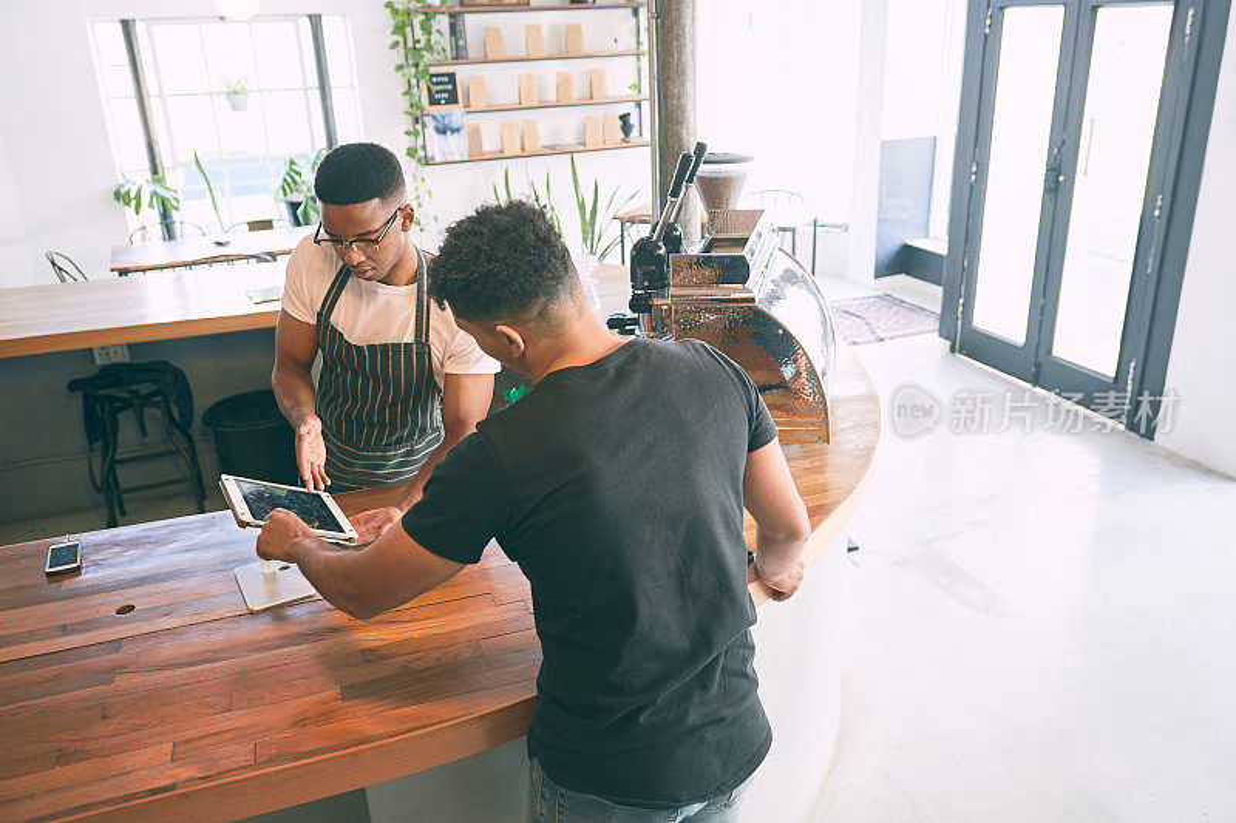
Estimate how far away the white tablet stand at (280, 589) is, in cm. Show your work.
Opposite edges: (240, 594), (306, 579)
Real size ~ 13.4 cm
Apparent size = sqrt((306 - 240)**2 + (594 - 579)**2) = 68 px
Focal length ~ 930 px
Depth = focal length * real size / apparent size = 930 * 13.4 / 68 = 183.3 cm
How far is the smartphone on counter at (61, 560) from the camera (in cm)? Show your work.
Opposite edges: (45, 558), (81, 558)
Real size ~ 7.6 cm
Apparent size = 81 - 45 = 36 px
Depth = focal length * real size / apparent size = 930 * 7.6 / 36 = 196.3 cm
